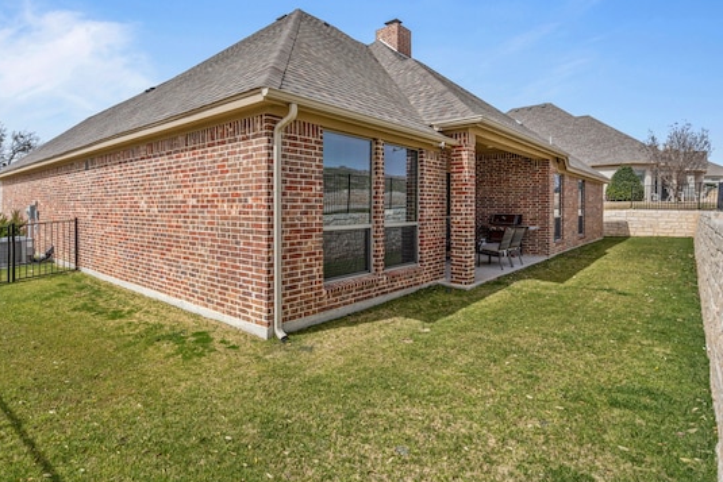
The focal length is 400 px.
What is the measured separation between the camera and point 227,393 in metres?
3.69

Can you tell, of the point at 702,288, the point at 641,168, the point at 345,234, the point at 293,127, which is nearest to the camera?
the point at 293,127

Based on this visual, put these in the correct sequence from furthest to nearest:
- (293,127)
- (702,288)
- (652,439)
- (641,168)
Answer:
(641,168), (702,288), (293,127), (652,439)

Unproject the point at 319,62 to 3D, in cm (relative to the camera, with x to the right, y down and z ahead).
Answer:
(-73, -307, 670)

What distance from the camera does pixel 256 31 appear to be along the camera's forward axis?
30.1 feet

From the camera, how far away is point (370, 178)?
633cm

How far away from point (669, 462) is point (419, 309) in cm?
377

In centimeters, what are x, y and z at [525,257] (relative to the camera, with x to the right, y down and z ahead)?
(461, 43, 1179)

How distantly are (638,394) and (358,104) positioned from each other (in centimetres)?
483

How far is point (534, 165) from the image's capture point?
11.5m

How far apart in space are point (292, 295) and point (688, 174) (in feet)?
107

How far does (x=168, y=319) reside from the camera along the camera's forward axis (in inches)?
229

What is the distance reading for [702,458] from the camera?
294 cm

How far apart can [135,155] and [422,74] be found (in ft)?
21.5

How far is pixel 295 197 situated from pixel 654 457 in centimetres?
416

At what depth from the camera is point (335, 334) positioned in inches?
208

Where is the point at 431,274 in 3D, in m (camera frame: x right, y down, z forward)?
(1.35, 0.64, 7.97)

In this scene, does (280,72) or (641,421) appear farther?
(280,72)

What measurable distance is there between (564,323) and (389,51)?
8305mm

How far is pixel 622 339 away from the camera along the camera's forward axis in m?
5.31

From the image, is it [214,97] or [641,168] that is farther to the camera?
[641,168]

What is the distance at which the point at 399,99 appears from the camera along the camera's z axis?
8.10 meters
